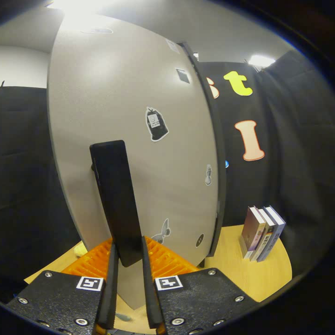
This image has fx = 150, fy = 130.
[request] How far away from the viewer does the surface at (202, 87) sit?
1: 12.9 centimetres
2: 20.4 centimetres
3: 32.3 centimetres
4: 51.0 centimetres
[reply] 3
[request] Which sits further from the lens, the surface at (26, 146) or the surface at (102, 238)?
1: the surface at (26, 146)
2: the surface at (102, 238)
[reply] 1
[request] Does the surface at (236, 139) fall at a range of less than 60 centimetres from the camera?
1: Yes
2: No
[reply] 2
